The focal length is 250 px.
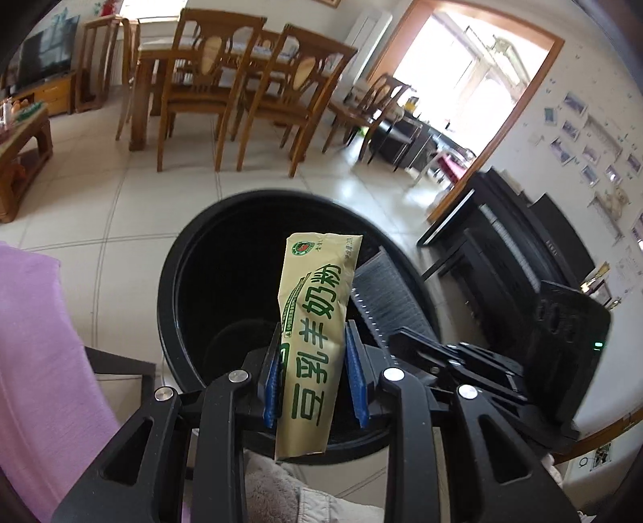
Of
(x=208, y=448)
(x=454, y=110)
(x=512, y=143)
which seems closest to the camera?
(x=208, y=448)

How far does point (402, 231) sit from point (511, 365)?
6.097 ft

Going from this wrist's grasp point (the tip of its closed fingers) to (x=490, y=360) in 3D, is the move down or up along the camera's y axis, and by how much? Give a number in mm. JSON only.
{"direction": "down", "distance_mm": 42}

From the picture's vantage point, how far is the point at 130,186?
1048 millimetres

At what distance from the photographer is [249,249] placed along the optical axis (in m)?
0.26

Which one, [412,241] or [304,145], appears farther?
[412,241]

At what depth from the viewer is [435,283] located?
164.5 centimetres

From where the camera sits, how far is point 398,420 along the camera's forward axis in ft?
0.18

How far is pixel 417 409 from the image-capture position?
0.06m

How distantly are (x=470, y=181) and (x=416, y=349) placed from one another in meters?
1.65

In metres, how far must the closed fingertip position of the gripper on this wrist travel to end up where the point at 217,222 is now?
0.13

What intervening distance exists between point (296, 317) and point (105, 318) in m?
0.96

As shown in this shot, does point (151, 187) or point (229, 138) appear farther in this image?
point (229, 138)

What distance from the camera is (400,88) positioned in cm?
183.9

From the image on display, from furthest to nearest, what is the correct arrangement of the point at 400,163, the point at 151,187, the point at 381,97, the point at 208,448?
1. the point at 400,163
2. the point at 381,97
3. the point at 151,187
4. the point at 208,448

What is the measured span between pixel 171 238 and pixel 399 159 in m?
2.68

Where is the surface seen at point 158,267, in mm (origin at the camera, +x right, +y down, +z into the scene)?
(-652, -7, 879)

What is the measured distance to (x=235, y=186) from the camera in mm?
1376

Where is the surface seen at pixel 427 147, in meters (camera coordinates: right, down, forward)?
(1.454, -1.593, 2.734)

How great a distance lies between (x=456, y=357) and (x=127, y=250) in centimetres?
116.6

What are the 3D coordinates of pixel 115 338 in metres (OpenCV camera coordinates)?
(-0.711, 0.243, 0.643)

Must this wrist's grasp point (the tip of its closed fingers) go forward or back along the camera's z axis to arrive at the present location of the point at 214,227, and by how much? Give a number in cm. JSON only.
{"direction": "forward", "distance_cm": 6.3}

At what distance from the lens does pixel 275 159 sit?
5.733 ft

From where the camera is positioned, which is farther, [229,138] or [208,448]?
[229,138]

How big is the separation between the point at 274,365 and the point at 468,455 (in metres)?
0.07

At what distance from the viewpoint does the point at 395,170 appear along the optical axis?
2.78 meters

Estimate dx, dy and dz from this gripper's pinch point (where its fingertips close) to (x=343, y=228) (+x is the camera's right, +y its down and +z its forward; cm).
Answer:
(3.4, -8.4, 16.7)
